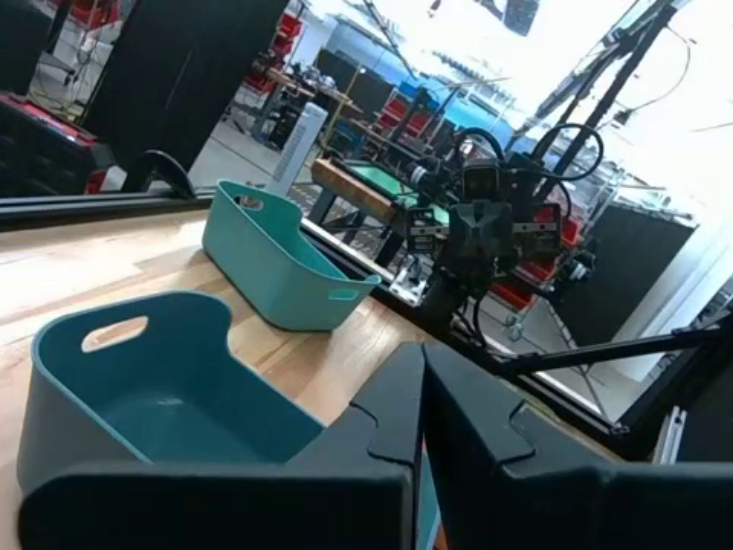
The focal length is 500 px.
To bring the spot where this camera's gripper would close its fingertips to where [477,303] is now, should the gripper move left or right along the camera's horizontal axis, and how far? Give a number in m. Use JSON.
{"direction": "right", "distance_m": 0.155}

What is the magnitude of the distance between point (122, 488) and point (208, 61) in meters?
3.280

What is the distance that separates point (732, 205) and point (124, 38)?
4915 mm

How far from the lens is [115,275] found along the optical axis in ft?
1.443

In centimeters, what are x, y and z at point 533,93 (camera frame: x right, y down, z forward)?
(153.3, -165.7, 448.3)

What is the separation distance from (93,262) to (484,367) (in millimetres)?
544

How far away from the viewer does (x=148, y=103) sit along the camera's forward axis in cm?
288.8

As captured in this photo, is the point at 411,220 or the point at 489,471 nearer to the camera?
the point at 489,471

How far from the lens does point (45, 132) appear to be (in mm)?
1968

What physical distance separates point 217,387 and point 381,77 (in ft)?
15.598

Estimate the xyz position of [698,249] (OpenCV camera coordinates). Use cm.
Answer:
(307.4, -23.3, 445.3)

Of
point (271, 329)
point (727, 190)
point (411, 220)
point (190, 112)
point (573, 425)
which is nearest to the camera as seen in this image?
point (271, 329)

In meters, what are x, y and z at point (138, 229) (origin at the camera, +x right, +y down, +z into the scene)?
(-0.246, -0.048, 0.539)

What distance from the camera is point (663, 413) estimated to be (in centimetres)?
70.7

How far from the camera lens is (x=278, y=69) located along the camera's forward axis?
483.5 cm

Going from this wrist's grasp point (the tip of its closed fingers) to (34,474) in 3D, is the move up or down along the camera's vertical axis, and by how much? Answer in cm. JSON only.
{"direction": "down", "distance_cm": 7.0}

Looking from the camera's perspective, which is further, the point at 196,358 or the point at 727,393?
the point at 727,393

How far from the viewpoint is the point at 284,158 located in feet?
11.722

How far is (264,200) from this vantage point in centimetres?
64.6

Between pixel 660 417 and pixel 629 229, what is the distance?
4.518 meters

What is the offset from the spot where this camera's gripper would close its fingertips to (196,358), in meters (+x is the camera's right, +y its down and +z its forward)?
(-0.129, 0.037, 0.229)

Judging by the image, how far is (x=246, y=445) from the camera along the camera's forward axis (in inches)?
13.14

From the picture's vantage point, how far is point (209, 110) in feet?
10.517

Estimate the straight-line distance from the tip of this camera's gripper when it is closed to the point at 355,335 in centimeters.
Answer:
49.7

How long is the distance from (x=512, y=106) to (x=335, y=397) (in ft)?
15.226

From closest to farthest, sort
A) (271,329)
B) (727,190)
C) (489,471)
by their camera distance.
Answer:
(489,471)
(271,329)
(727,190)

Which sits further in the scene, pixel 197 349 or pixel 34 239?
pixel 34 239
